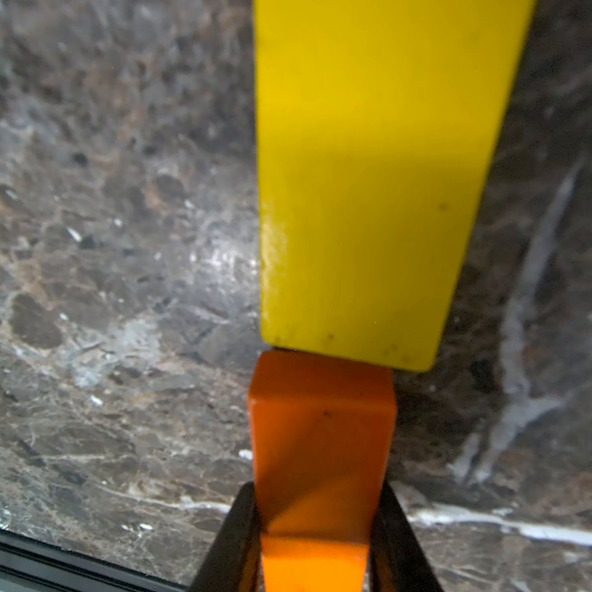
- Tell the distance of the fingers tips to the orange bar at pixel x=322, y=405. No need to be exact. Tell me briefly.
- I'd put it at 4 cm.
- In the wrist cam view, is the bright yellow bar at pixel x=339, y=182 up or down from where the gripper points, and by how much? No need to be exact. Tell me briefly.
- Around 8 cm up, I think.
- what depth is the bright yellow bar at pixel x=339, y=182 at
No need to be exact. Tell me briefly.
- 5 cm from the camera.
